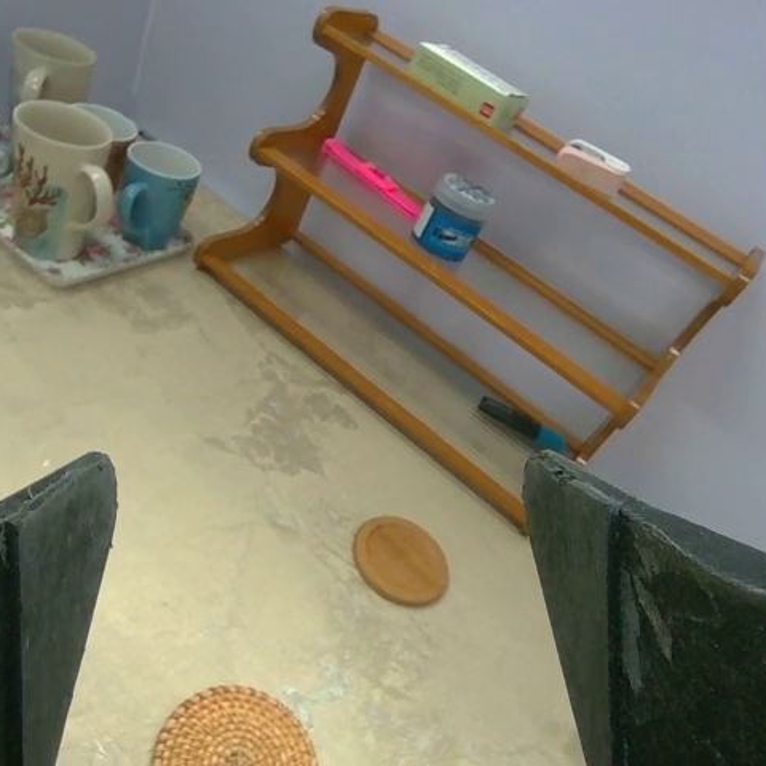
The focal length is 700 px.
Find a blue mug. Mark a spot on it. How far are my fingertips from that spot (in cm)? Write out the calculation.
Where the fingertips would meet: pixel (319, 465), depth ≈ 15.0 cm
Blue mug: pixel (161, 176), depth ≈ 73.9 cm
Ahead = object depth − fingertip depth = 73.9 − 15.0 = 58.9 cm
Right of the fingertips ≈ -17.5 cm
Down from the fingertips ≈ -24.8 cm
Total distance = √(ahead² + right² + down²) = √(58.9² + (-17.5)² + (-24.8)²) = 66.3 cm
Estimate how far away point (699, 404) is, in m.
0.730
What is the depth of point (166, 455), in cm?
60.4
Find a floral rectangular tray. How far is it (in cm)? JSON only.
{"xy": [109, 254], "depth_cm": 78.1}
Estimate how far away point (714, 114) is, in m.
0.639
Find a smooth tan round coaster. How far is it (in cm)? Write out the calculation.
Location: (396, 551)
Opposite edges: (364, 524), (437, 597)
Apparent size = √((437 − 364)² + (597 − 524)²) = 103 px
Actual size ≈ 8.9 cm
Depth = focal length × actual size ÷ apparent size = 700 × 8.9 ÷ 103 = 60.5 cm
